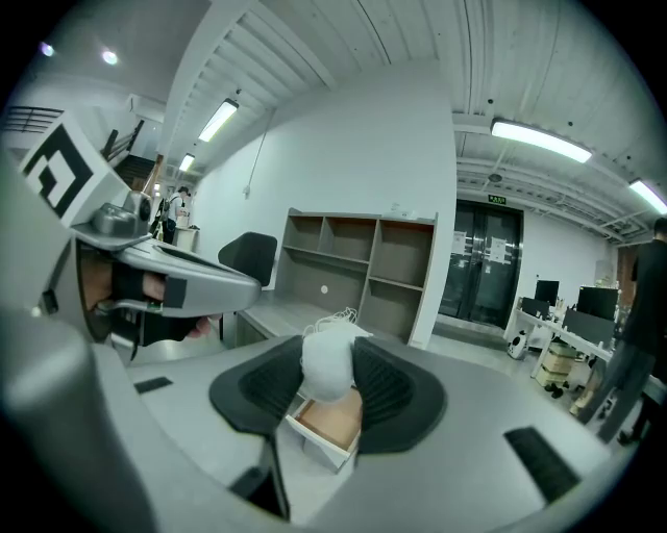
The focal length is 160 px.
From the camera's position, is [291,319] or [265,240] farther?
[265,240]

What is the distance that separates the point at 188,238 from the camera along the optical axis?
2645mm

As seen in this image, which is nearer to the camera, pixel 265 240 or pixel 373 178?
pixel 373 178

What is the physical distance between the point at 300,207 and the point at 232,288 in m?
1.149

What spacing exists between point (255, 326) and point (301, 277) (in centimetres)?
47.4

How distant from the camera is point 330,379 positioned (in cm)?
9.4

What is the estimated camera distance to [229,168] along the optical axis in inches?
81.94

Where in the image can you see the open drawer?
[331,423]

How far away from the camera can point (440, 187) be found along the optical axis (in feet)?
2.142

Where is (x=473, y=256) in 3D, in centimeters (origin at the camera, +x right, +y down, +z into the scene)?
(276.0, -10.6, 242.9)

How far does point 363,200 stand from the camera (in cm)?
87.8

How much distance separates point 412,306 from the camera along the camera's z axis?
705mm

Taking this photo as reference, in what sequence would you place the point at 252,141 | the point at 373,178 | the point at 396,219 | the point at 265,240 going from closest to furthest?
the point at 396,219 → the point at 373,178 → the point at 265,240 → the point at 252,141

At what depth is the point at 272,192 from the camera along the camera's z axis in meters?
1.364

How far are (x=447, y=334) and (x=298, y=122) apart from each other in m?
3.814

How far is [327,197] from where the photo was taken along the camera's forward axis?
101.5 centimetres

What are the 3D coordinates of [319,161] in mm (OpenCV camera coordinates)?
(-92, -768, 1077)

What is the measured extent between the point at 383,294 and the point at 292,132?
5.572 feet
